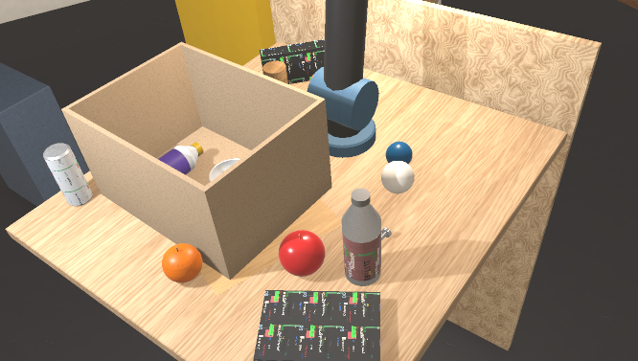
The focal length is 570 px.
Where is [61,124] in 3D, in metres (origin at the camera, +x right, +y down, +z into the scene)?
(-1.066, -0.234, 2.365)

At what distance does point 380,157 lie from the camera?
1.25m

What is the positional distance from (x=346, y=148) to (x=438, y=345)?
3.197 feet

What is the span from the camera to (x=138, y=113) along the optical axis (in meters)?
1.21

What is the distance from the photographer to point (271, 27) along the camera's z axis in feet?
8.22

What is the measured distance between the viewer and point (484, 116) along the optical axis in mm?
1332

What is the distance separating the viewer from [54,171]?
113.5cm

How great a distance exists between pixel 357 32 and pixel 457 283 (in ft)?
1.69

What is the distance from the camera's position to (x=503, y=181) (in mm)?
1164

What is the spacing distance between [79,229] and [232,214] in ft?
1.29

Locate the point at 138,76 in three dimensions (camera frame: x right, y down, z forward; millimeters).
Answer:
(-371, -214, 1177)

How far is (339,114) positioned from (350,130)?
6.7cm

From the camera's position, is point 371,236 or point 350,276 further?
point 350,276

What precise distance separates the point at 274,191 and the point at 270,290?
7.01 inches

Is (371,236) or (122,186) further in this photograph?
(122,186)

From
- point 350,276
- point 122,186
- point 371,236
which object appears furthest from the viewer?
point 122,186

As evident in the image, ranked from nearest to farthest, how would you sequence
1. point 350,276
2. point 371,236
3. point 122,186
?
point 371,236 → point 350,276 → point 122,186

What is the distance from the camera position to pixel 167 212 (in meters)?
1.03

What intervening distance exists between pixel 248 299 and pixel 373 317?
0.23 meters

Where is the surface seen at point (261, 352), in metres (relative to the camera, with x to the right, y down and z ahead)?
(-0.091, 0.270, 0.881)

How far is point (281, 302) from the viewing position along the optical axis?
95.0 cm

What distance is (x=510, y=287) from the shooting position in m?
1.68
